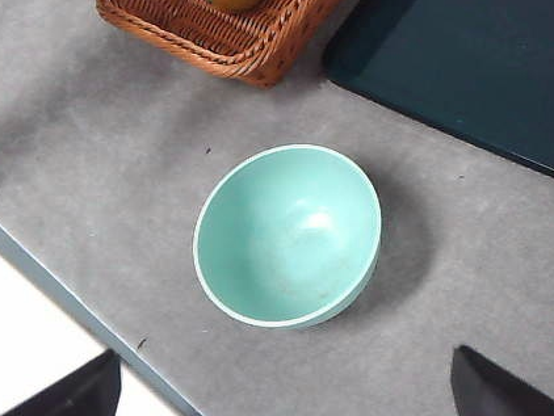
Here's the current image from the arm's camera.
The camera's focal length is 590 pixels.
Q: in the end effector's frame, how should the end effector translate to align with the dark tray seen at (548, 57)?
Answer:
7.0 inches right; 1.3 inches up.
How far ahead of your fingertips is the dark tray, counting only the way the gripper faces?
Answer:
12.4 inches.
